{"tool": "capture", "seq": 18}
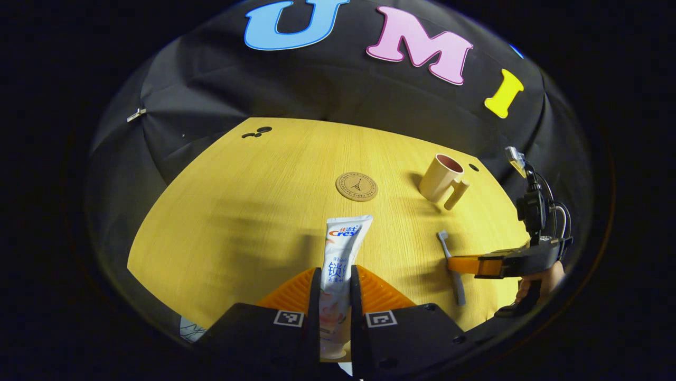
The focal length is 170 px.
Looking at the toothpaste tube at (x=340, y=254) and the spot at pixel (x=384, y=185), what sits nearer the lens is the toothpaste tube at (x=340, y=254).
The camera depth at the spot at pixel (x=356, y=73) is forty centimetres.
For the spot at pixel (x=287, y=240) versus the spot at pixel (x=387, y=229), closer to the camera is the spot at pixel (x=287, y=240).
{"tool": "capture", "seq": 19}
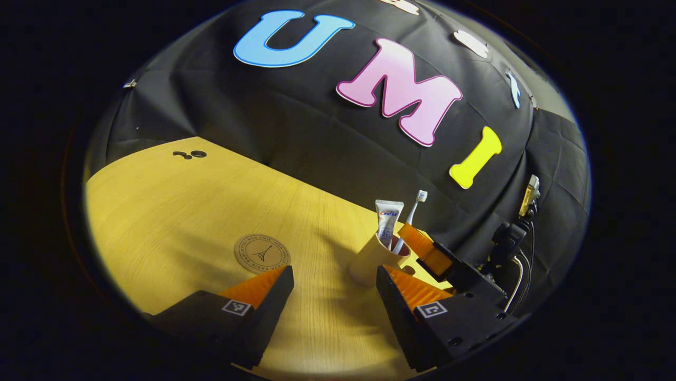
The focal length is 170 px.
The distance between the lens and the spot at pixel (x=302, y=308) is eighteen centimetres.
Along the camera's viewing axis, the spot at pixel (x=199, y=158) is thirty-four centimetres out.
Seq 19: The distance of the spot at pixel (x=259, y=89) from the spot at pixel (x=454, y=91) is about sixty-two centimetres.
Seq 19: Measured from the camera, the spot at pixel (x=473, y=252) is sixty-five centimetres away.
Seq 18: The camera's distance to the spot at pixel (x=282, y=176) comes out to thirty-four centimetres.
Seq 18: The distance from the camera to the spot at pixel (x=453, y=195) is thirty centimetres.
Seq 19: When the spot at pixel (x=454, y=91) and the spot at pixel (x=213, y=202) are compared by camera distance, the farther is the spot at pixel (x=454, y=91).
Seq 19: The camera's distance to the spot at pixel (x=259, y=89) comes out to thirty-six centimetres.
